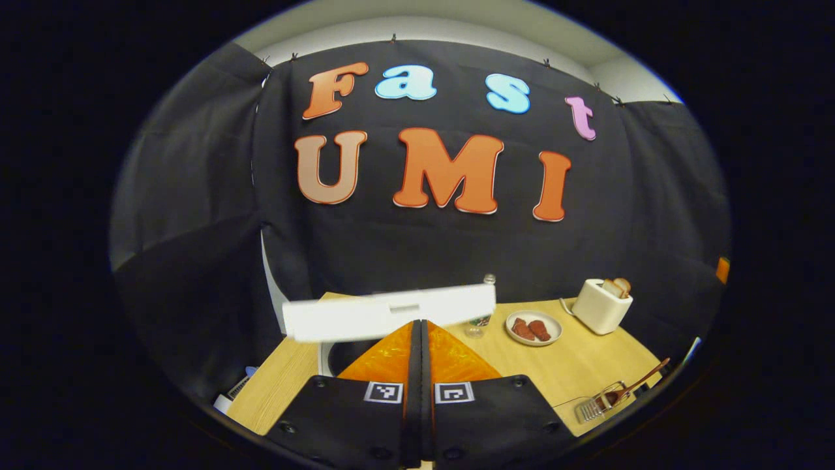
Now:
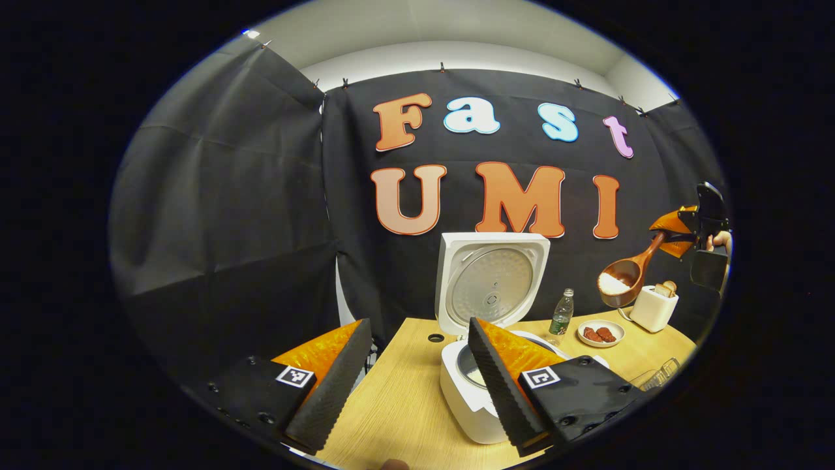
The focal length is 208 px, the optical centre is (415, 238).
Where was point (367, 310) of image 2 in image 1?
[294, 282]
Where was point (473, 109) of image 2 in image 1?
[411, 76]
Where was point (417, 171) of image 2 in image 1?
[338, 137]
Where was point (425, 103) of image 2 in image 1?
[361, 71]
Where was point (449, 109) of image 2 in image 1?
[384, 77]
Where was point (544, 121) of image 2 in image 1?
[490, 91]
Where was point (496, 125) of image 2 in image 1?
[431, 92]
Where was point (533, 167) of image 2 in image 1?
[467, 135]
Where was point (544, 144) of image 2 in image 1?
[484, 113]
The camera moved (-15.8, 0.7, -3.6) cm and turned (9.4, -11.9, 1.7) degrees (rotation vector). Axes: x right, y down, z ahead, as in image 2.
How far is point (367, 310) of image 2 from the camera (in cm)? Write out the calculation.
Same point in image 1: (294, 282)
Lens distortion: too large to triangulate
Depth: about 98.5 cm
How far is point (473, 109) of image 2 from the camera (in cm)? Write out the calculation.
Same point in image 1: (411, 76)
Lens distortion: too large to triangulate
Depth: about 70.8 cm
